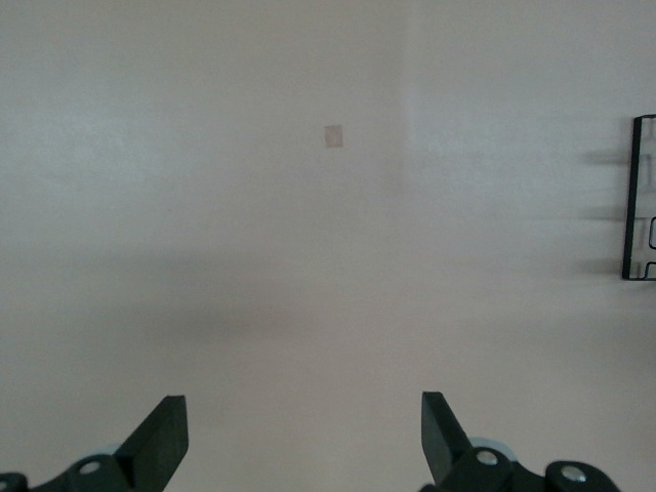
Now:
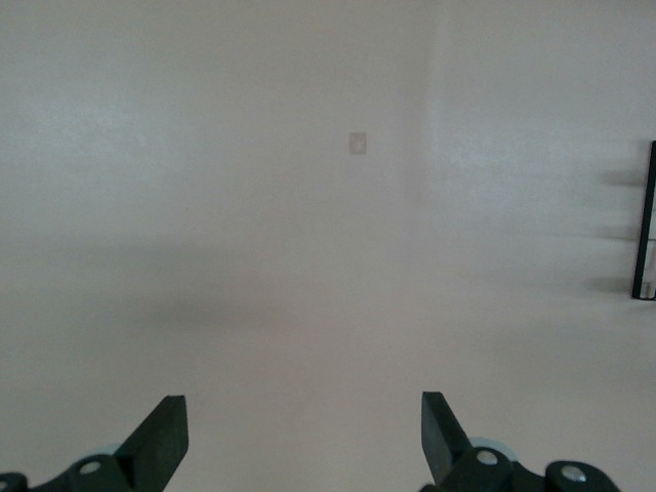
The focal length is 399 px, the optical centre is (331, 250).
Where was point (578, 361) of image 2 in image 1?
[570, 345]
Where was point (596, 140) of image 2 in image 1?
[576, 120]
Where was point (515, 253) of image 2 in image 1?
[499, 239]
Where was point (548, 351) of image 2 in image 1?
[539, 336]
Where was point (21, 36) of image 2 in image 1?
out of view
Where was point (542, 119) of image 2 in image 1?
[520, 101]
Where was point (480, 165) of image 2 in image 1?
[458, 152]
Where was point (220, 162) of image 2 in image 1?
[199, 162]
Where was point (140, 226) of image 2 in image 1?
[124, 229]
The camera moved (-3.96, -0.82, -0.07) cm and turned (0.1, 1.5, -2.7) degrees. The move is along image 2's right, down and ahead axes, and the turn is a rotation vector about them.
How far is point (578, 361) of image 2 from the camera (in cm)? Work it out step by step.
Same point in image 1: (570, 345)
Lens distortion: small
Without the rotation = (570, 345) rotated by (-0.1, -1.5, 2.7) degrees = (551, 355)
Shift in x = 551 - 578 = -27 px
Pixels from centre = 551 - 331 = 220 px
Depth = (focal length * move right - pixels from centre * move ahead) / shift = (399 * (-3.96) - 220 * (-0.07)) / (-27) = (-1580.04 - (-15.4)) / (-27) = -1564.64 / (-27) = 57.9 cm
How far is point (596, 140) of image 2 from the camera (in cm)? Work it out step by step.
Same point in image 1: (576, 120)
Lens distortion: small
Without the rotation = (576, 120) rotated by (-0.1, -1.5, 2.7) degrees = (567, 134)
Shift in x = 567 - 596 = -29 px
Pixels from centre = 567 - 331 = 236 px
Depth = (focal length * move right - pixels from centre * move ahead) / shift = (399 * (-3.96) - 236 * (-0.07)) / (-29) = (-1580.04 - (-16.52)) / (-29) = -1563.52 / (-29) = 53.9 cm
